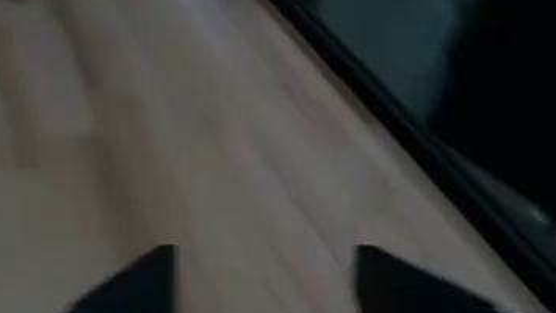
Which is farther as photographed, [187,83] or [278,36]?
[278,36]

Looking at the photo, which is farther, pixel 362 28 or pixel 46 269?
pixel 362 28

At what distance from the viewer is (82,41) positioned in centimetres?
47.1

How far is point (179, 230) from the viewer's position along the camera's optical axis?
0.344m

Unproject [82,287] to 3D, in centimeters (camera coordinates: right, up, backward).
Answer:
(-11.9, -7.9, -29.5)

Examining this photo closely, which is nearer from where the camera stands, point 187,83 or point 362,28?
point 187,83

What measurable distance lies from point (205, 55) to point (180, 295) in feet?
0.883

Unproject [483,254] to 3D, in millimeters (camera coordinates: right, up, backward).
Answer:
(156, -76, -407)

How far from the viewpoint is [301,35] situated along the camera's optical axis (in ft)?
1.893

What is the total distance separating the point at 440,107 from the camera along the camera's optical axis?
6.253 feet

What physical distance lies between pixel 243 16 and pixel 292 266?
32.8cm

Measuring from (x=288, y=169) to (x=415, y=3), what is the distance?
2.631 m

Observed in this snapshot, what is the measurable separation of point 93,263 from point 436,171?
11.54 inches

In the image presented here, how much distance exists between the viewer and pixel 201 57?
501mm

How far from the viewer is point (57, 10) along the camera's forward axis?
1.631 ft

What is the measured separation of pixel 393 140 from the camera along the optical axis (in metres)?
0.482

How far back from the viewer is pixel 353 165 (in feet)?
1.448

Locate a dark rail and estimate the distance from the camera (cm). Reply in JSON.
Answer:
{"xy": [404, 130], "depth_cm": 47.6}
